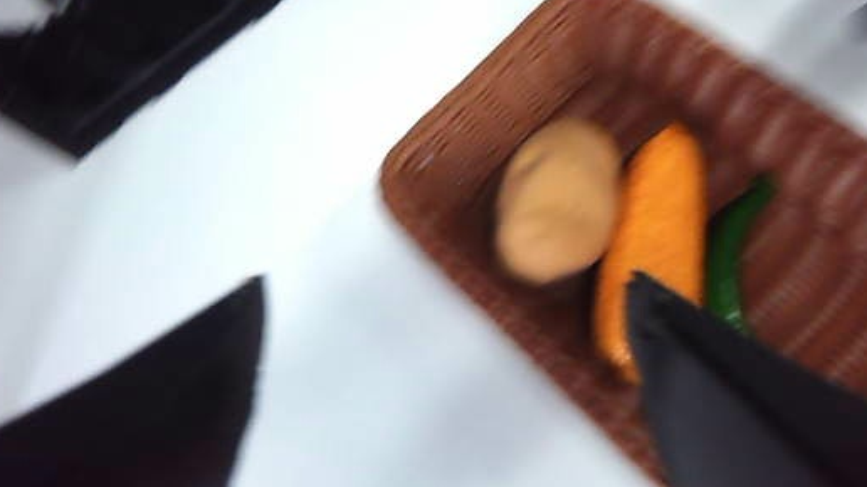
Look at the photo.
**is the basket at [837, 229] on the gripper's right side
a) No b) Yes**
b

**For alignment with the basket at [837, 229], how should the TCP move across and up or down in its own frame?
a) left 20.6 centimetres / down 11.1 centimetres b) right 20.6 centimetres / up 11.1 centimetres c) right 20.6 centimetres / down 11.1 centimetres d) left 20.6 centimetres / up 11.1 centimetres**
c

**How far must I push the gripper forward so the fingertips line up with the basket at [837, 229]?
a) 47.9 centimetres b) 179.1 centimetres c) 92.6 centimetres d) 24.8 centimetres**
d

